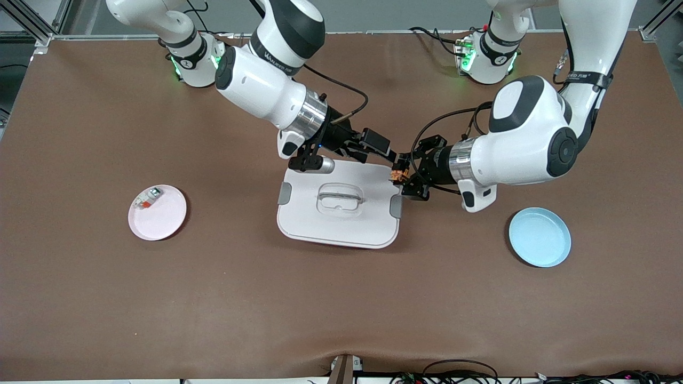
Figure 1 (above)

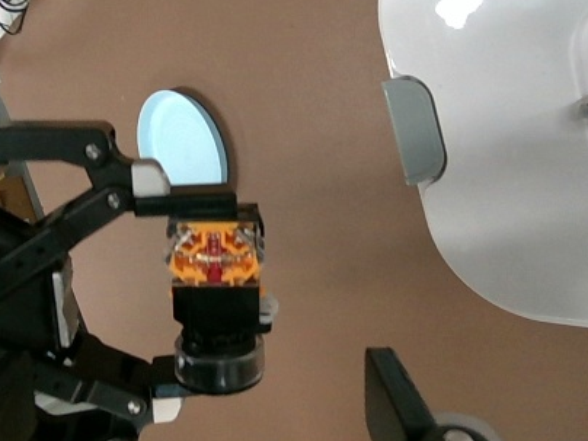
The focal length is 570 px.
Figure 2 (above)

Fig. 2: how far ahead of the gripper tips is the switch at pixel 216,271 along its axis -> about 1.6 inches
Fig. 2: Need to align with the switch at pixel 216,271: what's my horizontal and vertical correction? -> 0.2 inches to the right, then 0.5 inches up
